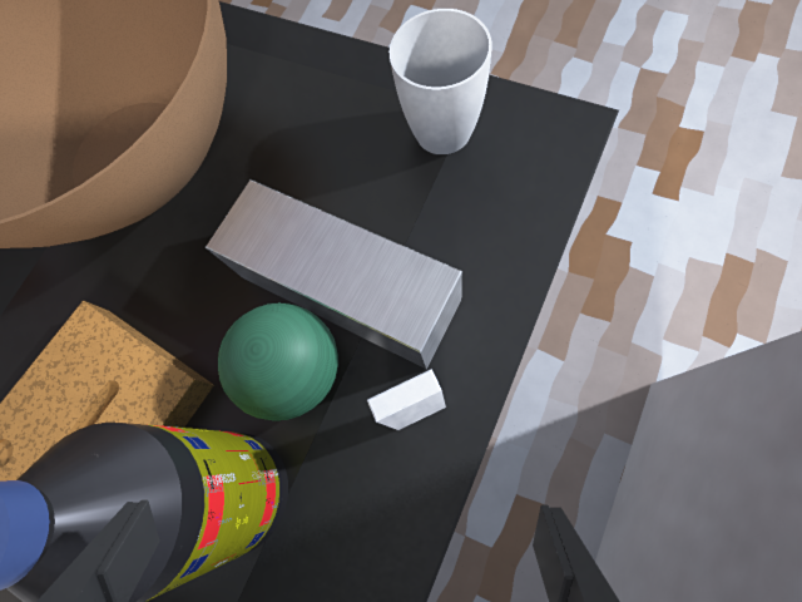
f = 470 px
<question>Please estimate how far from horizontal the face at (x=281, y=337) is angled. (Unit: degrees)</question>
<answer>23 degrees</answer>
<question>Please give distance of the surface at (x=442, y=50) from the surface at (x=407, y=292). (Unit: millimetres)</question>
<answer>172 millimeters</answer>
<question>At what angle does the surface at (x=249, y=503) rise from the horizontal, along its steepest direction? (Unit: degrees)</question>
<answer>90 degrees</answer>
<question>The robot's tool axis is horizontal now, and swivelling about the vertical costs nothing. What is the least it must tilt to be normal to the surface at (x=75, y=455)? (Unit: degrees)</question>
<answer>33 degrees</answer>
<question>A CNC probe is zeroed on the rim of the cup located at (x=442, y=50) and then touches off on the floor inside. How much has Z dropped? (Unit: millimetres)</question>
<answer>72 millimeters</answer>
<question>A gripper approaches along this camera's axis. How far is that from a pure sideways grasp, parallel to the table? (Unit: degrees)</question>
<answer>71 degrees</answer>
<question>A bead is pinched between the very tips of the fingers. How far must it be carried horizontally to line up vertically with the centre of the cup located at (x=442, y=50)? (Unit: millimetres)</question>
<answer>246 millimeters</answer>
